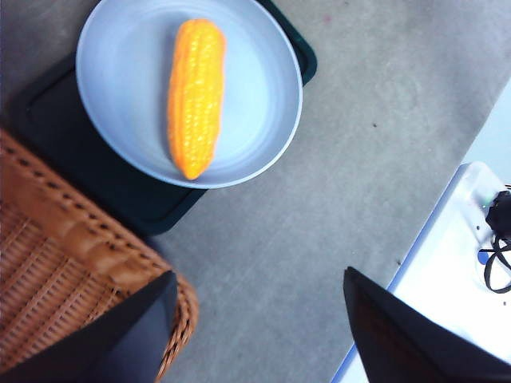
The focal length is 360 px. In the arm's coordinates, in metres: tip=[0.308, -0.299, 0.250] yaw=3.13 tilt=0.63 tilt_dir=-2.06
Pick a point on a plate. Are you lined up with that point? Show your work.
Plate: at (263, 96)
Where the gripper would land, going straight down: (184, 270)
Offset right in the picture ~ 0.072 m
Offset up in the picture ~ 0.175 m
Picture right, in the arm's axes = (cos(yaw), sin(yaw)) = (cos(3.13), sin(3.13)) = (-1.000, 0.012)
Picture up, in the arm's axes = (-sin(yaw), cos(yaw)) = (-0.012, -1.000)
Move = offset right * picture right + offset up * picture up = 0.072 * (-1.000, 0.012) + 0.175 * (-0.012, -1.000) = (-0.074, -0.174) m
Target = tip + move = (0.308, -0.299) + (-0.074, -0.174) = (0.234, -0.473) m
Length of the move = sqrt((-0.074)**2 + (-0.174)**2) = 0.189 m
Lined up (within 0.02 m)? 0.189 >= 0.02, so no
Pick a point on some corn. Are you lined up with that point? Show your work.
Corn: at (195, 96)
Where the gripper would land, going straight down: (184, 270)
Offset right in the picture ~ -0.004 m
Offset up in the picture ~ 0.144 m
Picture right, in the arm's axes = (cos(yaw), sin(yaw)) = (cos(3.13), sin(3.13)) = (-1.000, 0.012)
Picture up, in the arm's axes = (-sin(yaw), cos(yaw)) = (-0.012, -1.000)
Move = offset right * picture right + offset up * picture up = -0.004 * (-1.000, 0.012) + 0.144 * (-0.012, -1.000) = (0.002, -0.144) m
Target = tip + move = (0.308, -0.299) + (0.002, -0.144) = (0.310, -0.443) m
Length of the move = sqrt(0.002**2 + (-0.144)**2) = 0.144 m
Lined up (within 0.02 m)? 0.144 >= 0.02, so no
